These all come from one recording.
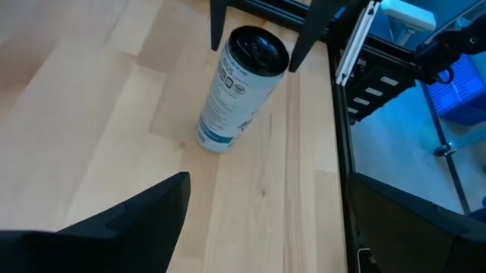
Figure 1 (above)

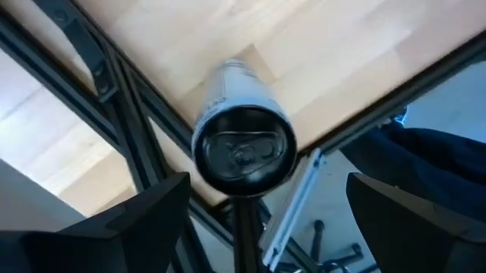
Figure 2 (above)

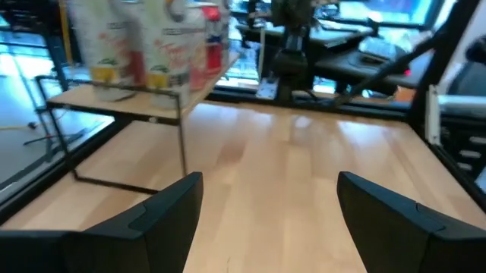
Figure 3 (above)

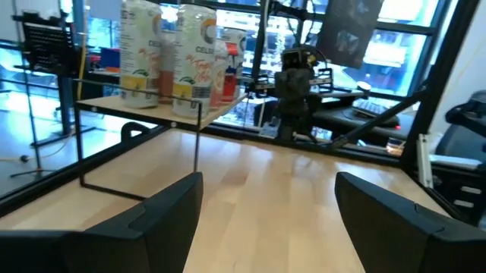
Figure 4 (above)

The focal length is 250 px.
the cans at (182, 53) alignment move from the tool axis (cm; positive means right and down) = (-9.7, -5.0)
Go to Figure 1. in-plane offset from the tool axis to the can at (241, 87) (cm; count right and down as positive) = (-1.3, -2.5)
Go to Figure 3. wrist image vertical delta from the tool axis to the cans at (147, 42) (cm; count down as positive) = -6.5
